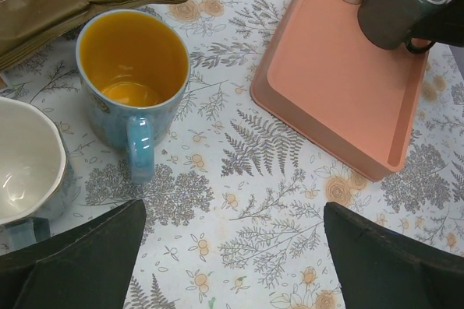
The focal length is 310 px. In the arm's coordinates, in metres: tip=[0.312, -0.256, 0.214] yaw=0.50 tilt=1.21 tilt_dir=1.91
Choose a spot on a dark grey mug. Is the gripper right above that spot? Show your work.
Dark grey mug: at (397, 5)
Going straight down, the gripper lands at: (165, 239)
Error right in the image: about 0.277 m
Error up in the image: about 0.318 m
Image right, in the arm's axes = (cos(yaw), sin(yaw)) = (cos(0.50), sin(0.50)) = (0.878, 0.479)
Image up, in the arm's axes = (-sin(yaw), cos(yaw)) = (-0.479, 0.878)
Move = error right * image right + error up * image up = 0.277 * (0.878, 0.479) + 0.318 * (-0.479, 0.878) = (0.091, 0.412) m
Target = tip + move = (0.312, -0.256) + (0.091, 0.412) = (0.403, 0.156) m
Distance to move = sqrt(0.091^2 + 0.412^2) = 0.422 m
Lined up (within 0.02 m)? 0.422 >= 0.02, so no
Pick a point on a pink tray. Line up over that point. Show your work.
Pink tray: at (347, 93)
Going straight down, the gripper lands at: (165, 239)
Error right in the image: about 0.237 m
Error up in the image: about 0.210 m
Image right, in the arm's axes = (cos(yaw), sin(yaw)) = (cos(0.50), sin(0.50)) = (0.878, 0.479)
Image up, in the arm's axes = (-sin(yaw), cos(yaw)) = (-0.479, 0.878)
Move = error right * image right + error up * image up = 0.237 * (0.878, 0.479) + 0.210 * (-0.479, 0.878) = (0.107, 0.298) m
Target = tip + move = (0.312, -0.256) + (0.107, 0.298) = (0.419, 0.042) m
Distance to move = sqrt(0.107^2 + 0.298^2) = 0.317 m
Already lined up (within 0.02 m)? 0.317 >= 0.02, so no
